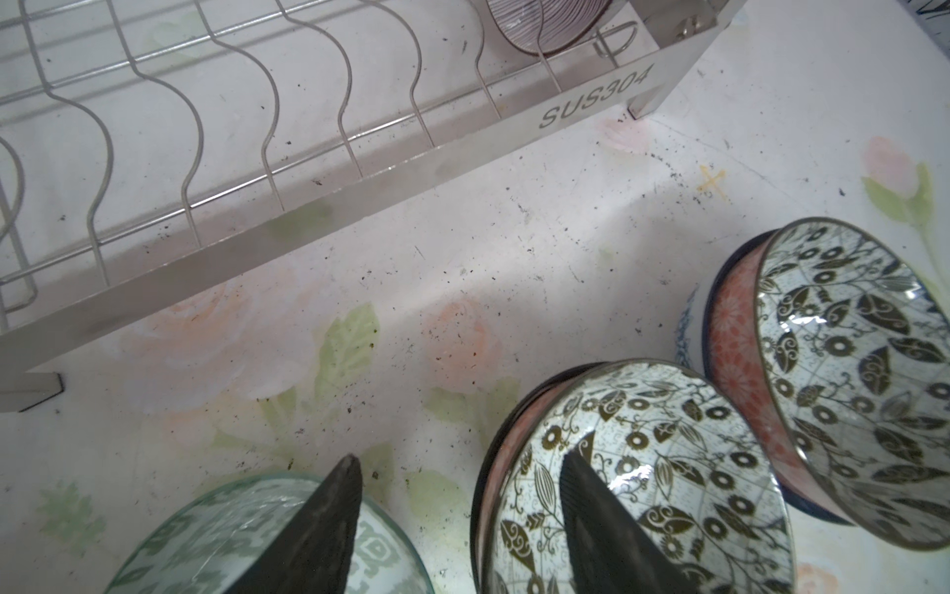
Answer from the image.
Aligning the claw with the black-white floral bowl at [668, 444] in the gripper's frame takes 92 millimetres to the right and 36 millimetres down.
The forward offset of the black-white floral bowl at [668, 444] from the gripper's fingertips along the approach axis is 40 millimetres.
